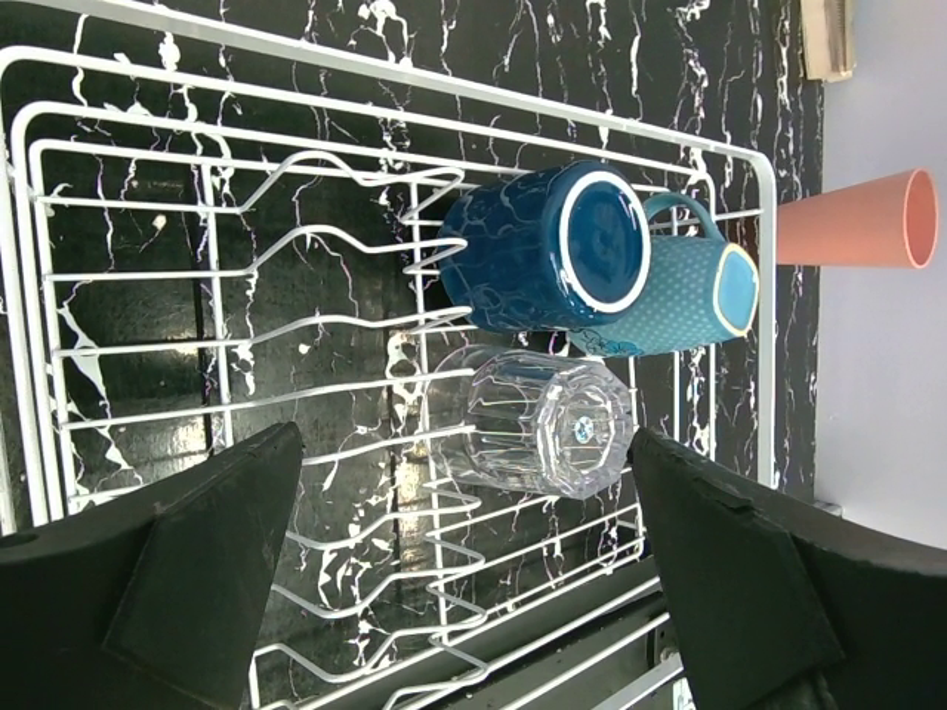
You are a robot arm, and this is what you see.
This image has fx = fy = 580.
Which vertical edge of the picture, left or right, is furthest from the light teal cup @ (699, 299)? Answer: Left.
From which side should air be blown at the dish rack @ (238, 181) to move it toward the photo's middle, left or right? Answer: Left.
